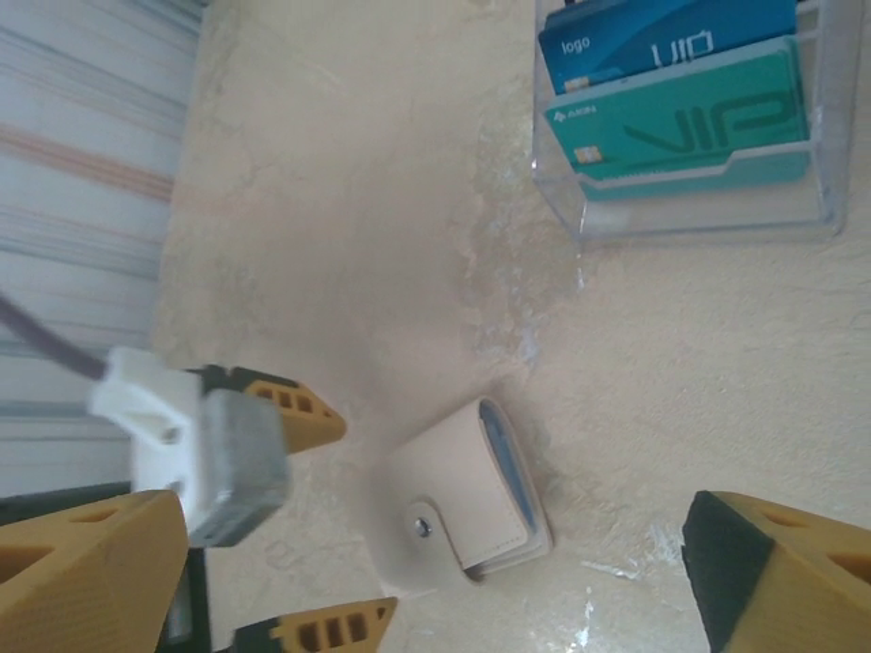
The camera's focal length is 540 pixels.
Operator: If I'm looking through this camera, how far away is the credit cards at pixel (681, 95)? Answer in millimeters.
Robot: 189 mm.
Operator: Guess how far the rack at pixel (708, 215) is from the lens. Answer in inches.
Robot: It's about 9 in away.
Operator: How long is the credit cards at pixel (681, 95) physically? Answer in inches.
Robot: Looks like 3 in.
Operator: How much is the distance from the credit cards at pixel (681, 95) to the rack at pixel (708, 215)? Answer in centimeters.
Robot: Around 5 cm.
